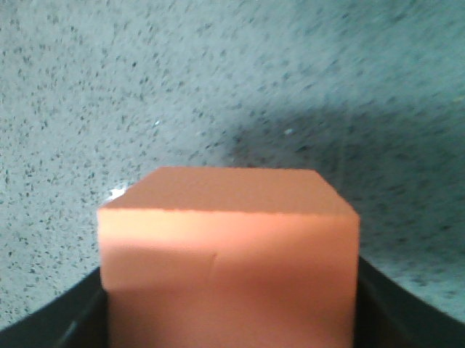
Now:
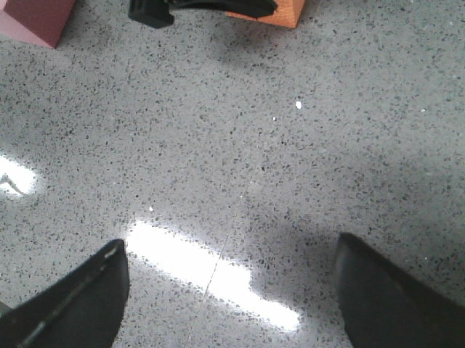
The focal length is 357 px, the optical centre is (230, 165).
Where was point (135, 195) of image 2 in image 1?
out of view
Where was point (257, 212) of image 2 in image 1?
out of view
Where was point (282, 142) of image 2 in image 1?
out of view
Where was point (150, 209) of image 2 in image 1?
out of view
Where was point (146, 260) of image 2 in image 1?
out of view
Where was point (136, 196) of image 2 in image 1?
out of view
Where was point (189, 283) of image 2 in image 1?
out of view
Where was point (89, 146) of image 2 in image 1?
out of view
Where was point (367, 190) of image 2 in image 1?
out of view
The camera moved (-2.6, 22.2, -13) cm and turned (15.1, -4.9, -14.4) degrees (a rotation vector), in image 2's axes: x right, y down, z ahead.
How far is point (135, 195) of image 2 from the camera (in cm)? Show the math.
Match in image 1: out of view, so can't triangulate
Estimated depth ~ 28.5 cm
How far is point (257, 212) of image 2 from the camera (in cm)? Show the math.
Match in image 1: out of view, so can't triangulate
Estimated depth ~ 25.9 cm
